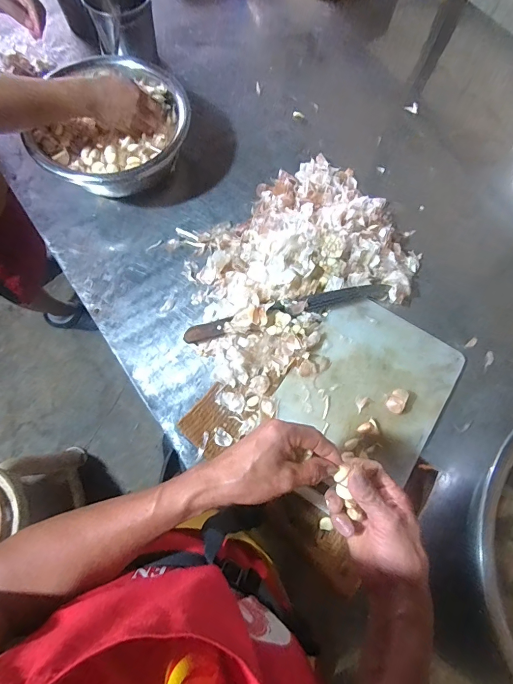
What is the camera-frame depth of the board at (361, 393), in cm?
60.9
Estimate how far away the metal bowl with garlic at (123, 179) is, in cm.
72.8
